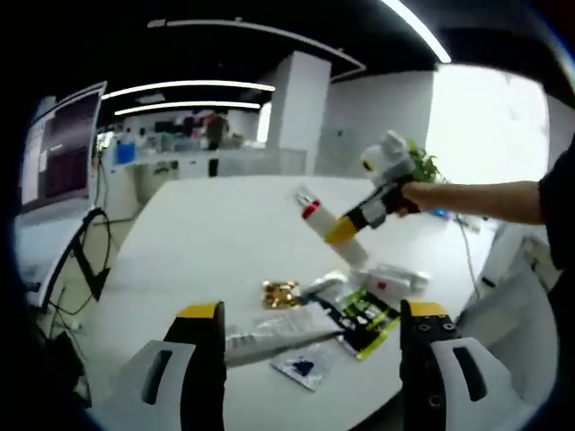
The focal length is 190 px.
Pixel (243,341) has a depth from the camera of 176 mm.
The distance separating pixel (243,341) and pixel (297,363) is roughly 69 mm.
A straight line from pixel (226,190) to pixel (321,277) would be 611 mm long.
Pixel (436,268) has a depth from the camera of 407 mm.
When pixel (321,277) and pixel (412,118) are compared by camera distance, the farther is pixel (412,118).
